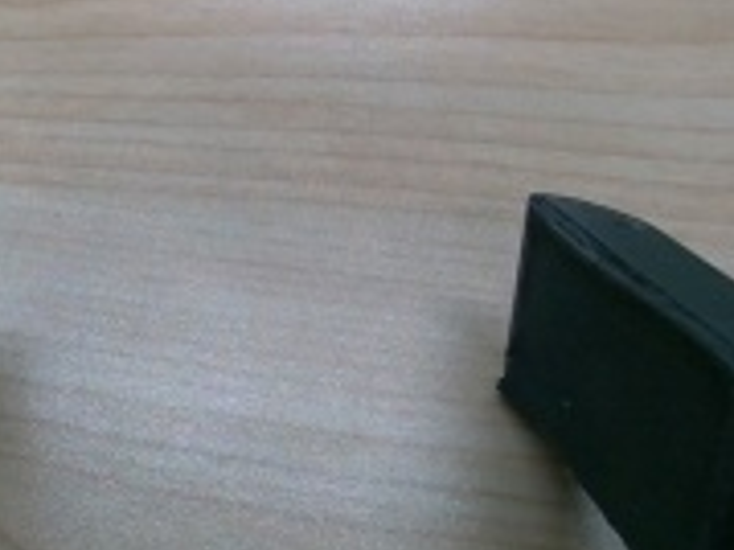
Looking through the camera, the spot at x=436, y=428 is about 11.1 cm away.
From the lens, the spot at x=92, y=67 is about 12.6 cm away.
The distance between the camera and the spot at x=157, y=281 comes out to 11.3 cm.
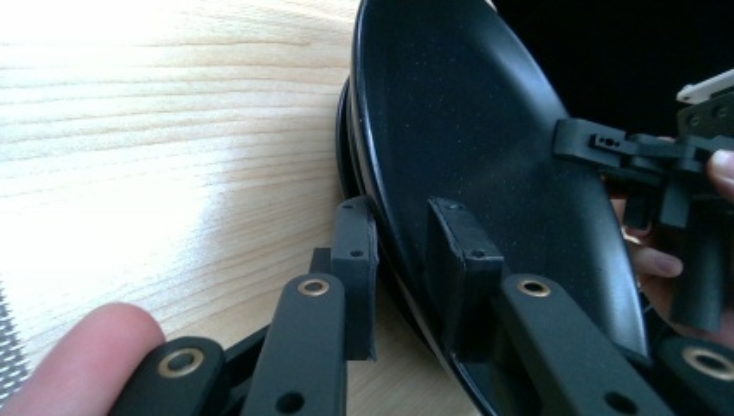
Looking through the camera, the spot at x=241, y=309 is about 13.1 cm away.
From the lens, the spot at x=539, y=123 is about 23.7 cm away.
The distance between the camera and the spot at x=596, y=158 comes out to 22.6 cm.
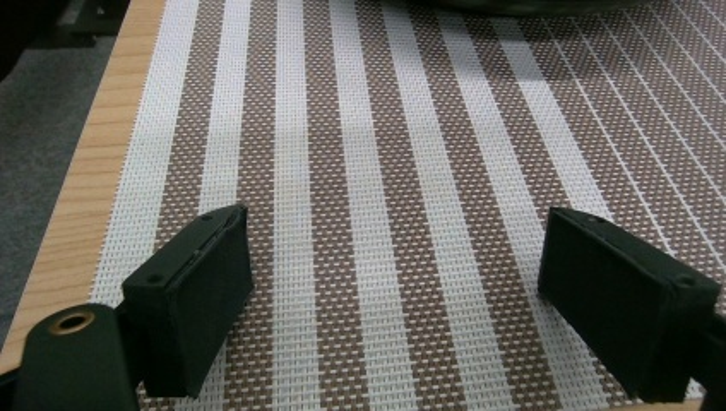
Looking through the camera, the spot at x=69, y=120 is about 93.9 cm away.
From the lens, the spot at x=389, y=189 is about 11.6 cm away.
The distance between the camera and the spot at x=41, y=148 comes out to 89.5 cm.
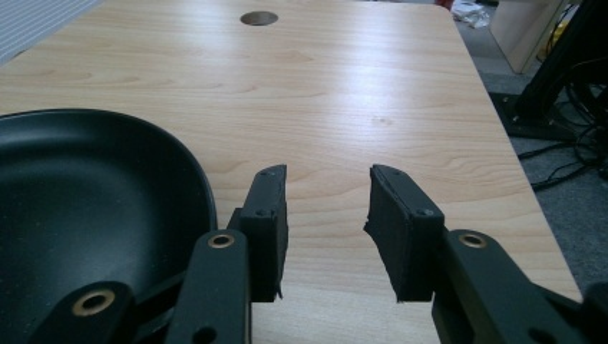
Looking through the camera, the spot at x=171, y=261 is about 16.4 cm away.
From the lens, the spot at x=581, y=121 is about 136.7 cm away.
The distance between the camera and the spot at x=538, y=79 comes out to 127.7 cm.
